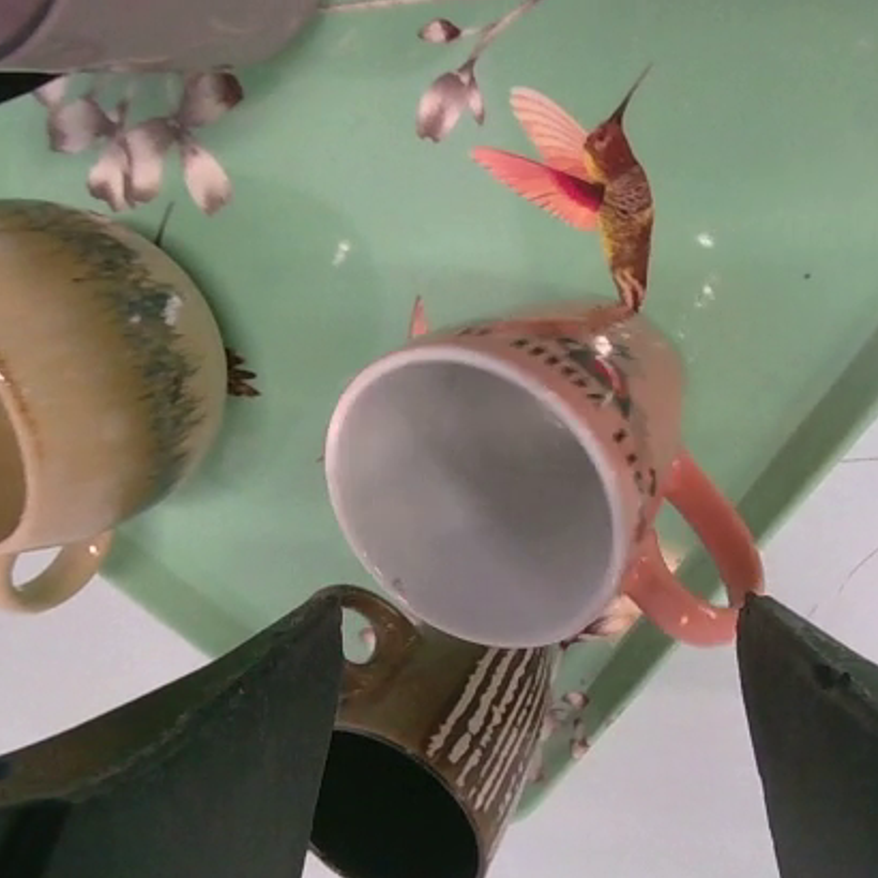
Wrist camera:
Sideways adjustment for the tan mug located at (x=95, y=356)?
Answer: Left: 0.120 metres
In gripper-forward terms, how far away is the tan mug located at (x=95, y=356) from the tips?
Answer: 0.093 metres
